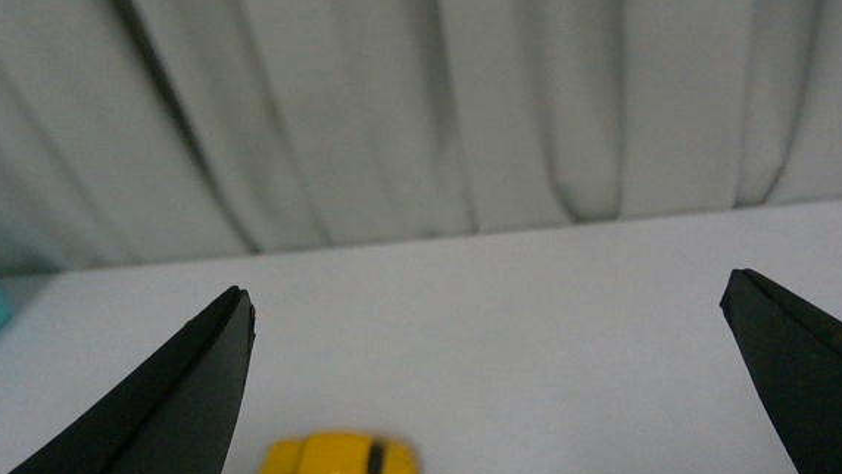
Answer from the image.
Where is the toy left-right relative to the gripper fingers, and how far? (in centimeters) Positive means right.
Answer:
-5.3
How far in front of the end effector tip, along its axis, is the toy? (in centimeters)
Answer:
12.9
